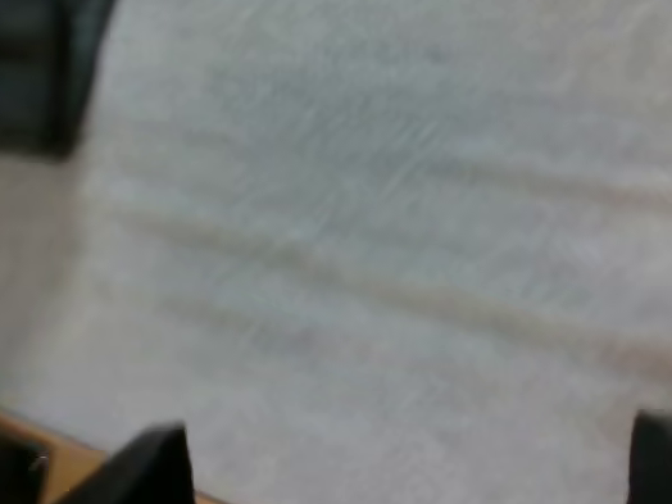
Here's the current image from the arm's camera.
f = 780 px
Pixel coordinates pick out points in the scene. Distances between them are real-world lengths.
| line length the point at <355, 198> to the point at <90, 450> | 228 mm |
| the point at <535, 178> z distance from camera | 361 mm |
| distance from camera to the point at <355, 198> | 411 mm |
